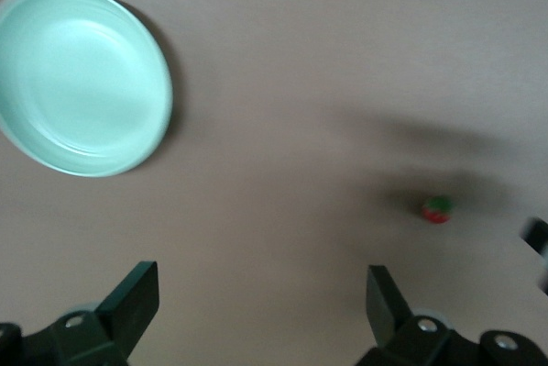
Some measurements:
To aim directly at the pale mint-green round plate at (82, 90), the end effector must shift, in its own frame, up.
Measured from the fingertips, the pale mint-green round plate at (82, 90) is 33.4 centimetres away.
